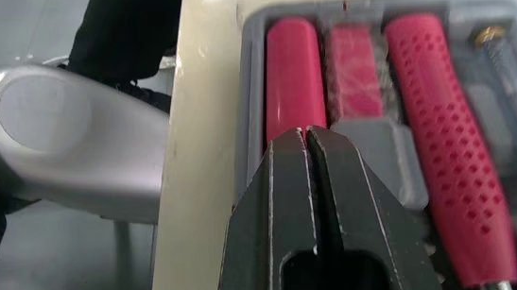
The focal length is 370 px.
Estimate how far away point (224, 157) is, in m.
0.139
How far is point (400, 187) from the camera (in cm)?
10.9
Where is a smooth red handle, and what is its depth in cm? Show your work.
Pixel: (295, 80)
Opposite edges: (266, 82), (322, 82)
Size in pixels = 322 − 266 = 56 px
True size ≈ 2.1 cm
Depth = focal length × true size / size in pixels = 370 × 2.1 / 56 = 13.9 cm
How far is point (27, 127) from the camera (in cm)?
23.3
